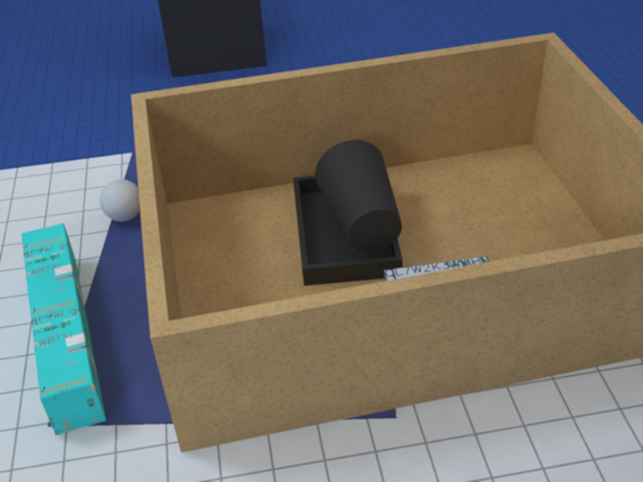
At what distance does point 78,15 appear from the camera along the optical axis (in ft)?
8.309

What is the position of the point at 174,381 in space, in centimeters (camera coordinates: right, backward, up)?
(-9.5, -52.9, -9.1)

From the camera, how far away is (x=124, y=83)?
219.8 cm

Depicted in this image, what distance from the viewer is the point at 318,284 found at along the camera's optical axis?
69.7 centimetres

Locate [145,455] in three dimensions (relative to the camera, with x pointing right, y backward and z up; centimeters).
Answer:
(-12.5, -57.9, -15.3)

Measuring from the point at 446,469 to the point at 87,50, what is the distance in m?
2.075

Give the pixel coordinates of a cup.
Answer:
[360, 194]

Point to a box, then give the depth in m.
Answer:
(60,332), 0.612 m

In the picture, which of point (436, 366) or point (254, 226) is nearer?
point (436, 366)

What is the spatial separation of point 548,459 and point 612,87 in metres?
1.709

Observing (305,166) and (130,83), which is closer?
(305,166)

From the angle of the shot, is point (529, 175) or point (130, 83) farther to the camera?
point (130, 83)

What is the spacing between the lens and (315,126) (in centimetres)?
77.2

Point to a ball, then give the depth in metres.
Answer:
[120,200], 0.752 metres

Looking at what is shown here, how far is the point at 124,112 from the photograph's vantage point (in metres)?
2.085

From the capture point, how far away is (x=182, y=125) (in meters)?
0.741

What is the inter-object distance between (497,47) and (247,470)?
0.447 meters

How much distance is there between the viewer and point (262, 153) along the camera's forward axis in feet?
2.554

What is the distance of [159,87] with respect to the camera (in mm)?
2173

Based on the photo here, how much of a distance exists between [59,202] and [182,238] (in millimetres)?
149
